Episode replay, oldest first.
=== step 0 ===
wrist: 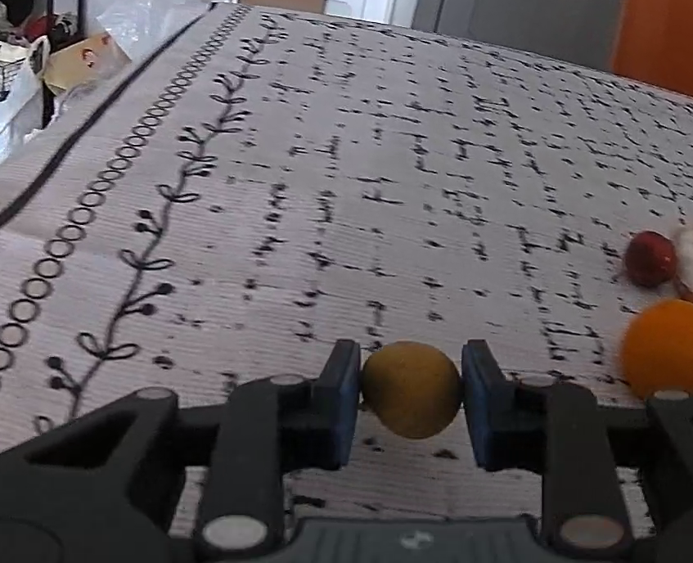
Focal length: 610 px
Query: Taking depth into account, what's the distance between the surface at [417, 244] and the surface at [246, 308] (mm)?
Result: 81
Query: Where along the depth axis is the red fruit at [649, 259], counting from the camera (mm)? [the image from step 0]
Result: 247
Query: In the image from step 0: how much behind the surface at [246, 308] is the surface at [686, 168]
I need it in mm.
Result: 157
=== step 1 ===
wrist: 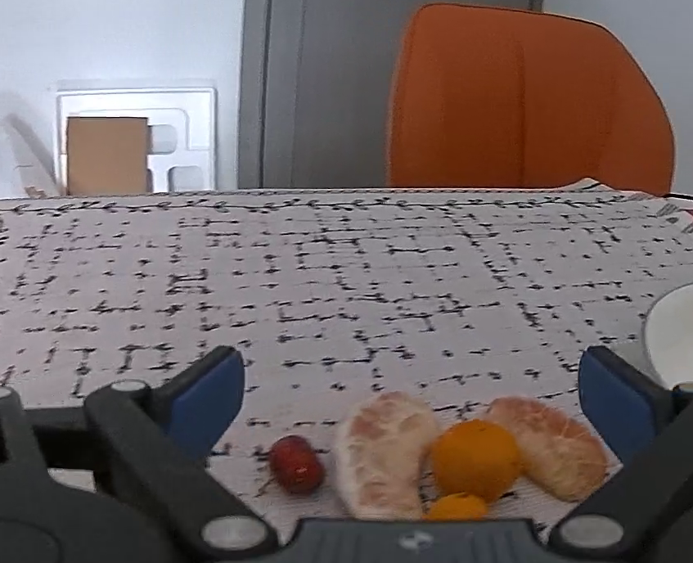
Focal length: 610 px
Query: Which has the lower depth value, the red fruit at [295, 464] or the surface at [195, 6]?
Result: red fruit at [295, 464]
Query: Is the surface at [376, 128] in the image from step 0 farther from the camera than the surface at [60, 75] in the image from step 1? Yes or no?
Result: no
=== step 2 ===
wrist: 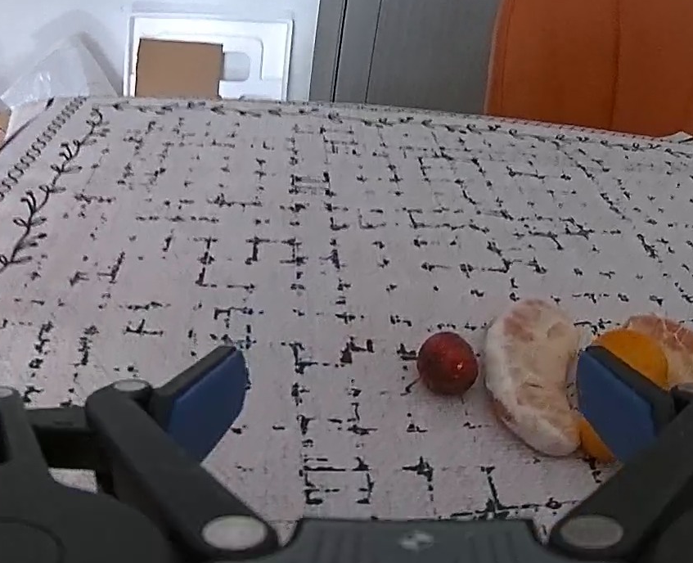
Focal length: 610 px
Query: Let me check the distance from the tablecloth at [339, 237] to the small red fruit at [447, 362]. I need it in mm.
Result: 117
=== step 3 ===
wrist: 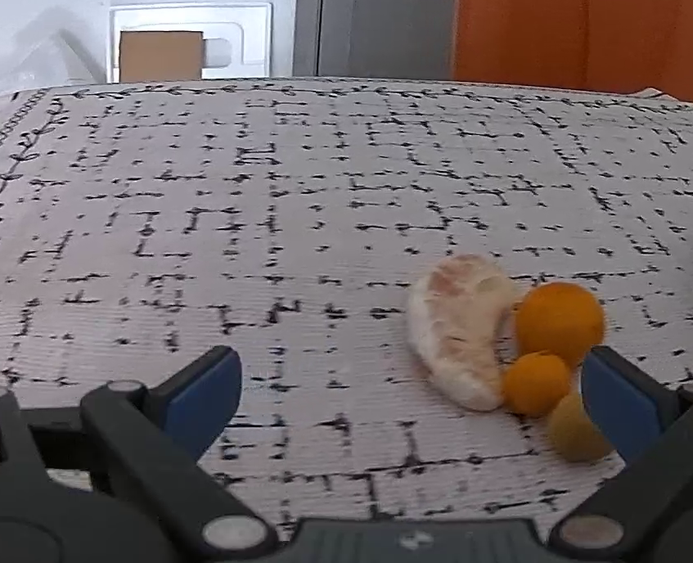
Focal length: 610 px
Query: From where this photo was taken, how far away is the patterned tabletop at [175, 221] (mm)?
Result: 312
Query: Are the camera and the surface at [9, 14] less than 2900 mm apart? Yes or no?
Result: yes
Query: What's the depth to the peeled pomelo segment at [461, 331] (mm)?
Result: 242
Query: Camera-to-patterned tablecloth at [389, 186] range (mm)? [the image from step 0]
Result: 279
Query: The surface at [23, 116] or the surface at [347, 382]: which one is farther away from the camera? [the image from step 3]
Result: surface at [23, 116]
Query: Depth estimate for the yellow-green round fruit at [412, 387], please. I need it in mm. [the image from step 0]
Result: 133
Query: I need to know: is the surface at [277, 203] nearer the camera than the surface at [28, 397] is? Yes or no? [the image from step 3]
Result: no
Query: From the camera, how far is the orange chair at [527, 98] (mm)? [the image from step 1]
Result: 829
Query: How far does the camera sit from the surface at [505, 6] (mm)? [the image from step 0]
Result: 1569
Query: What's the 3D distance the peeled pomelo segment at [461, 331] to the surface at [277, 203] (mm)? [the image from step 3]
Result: 139
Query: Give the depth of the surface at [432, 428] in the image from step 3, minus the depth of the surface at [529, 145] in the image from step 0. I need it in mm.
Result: -128
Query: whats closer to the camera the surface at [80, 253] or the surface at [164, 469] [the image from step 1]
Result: surface at [164, 469]
